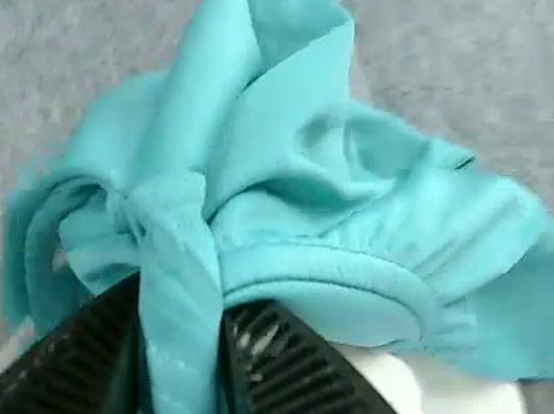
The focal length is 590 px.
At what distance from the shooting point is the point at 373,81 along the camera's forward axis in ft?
1.06

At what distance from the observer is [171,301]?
0.11 metres

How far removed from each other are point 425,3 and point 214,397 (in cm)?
28.3

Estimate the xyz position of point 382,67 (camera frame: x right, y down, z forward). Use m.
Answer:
(0.056, -0.075, 0.325)

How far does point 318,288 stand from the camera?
12.6 cm

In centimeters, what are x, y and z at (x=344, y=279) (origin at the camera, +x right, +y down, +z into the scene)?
(1.4, 1.5, 12.9)

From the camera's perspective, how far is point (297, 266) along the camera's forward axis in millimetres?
125

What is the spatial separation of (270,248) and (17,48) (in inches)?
9.05

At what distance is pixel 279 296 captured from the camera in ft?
0.40

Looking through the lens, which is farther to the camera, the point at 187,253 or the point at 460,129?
the point at 460,129

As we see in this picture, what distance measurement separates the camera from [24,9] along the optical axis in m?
0.29

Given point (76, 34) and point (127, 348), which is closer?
point (127, 348)

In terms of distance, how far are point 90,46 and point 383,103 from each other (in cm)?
15.7

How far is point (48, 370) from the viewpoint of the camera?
0.306 ft

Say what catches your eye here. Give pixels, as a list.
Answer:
- teal shirt [330, 205]

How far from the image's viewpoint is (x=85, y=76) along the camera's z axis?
29.4 cm

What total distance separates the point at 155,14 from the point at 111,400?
0.842 feet
